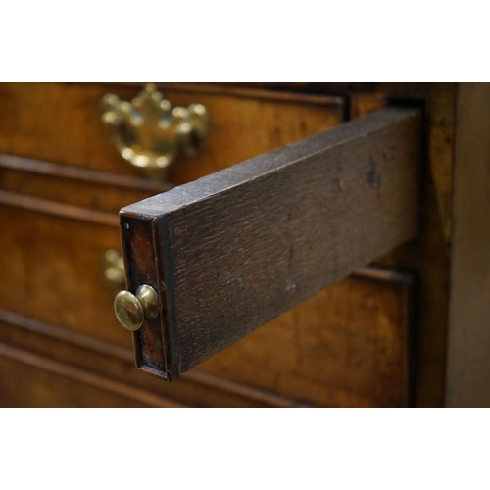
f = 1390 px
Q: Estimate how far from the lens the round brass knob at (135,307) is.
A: about 66.3 cm
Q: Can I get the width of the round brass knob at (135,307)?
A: about 1.8 cm
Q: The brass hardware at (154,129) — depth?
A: about 92.6 cm
